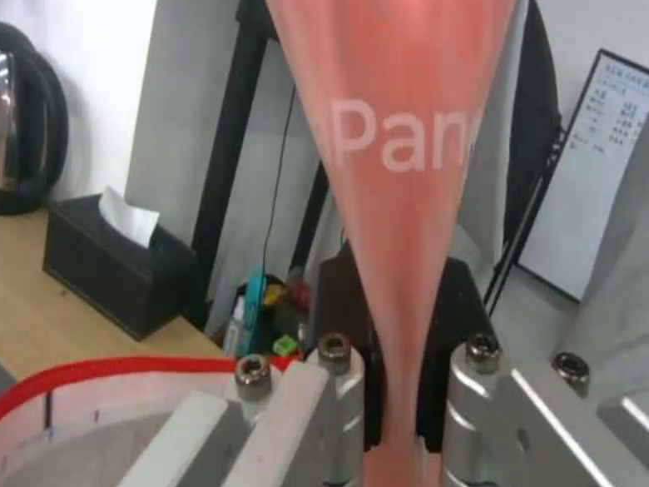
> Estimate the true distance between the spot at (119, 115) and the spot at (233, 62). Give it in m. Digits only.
0.221
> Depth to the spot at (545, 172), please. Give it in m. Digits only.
1.542
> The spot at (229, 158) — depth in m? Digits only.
0.838
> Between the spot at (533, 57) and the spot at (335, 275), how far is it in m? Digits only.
1.341
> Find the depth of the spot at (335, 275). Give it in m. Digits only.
0.121
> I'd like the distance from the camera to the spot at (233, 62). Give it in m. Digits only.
0.791
